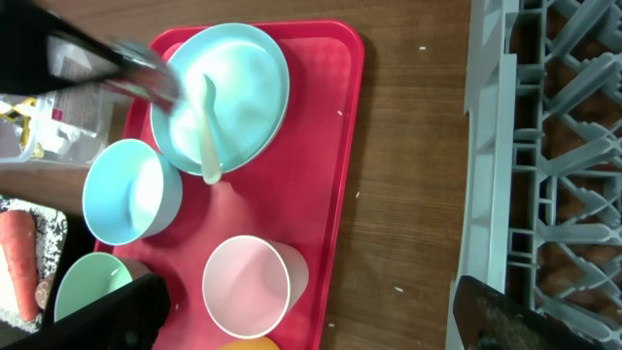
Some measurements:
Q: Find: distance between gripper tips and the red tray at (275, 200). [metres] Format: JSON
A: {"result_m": 0.246}
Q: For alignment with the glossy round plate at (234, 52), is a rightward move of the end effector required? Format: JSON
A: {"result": false}
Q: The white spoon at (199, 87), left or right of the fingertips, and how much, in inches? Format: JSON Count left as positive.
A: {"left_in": 5.3}
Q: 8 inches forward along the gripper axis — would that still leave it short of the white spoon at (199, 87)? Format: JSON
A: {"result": true}
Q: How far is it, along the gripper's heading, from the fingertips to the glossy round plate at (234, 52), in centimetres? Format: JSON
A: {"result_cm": 34.1}
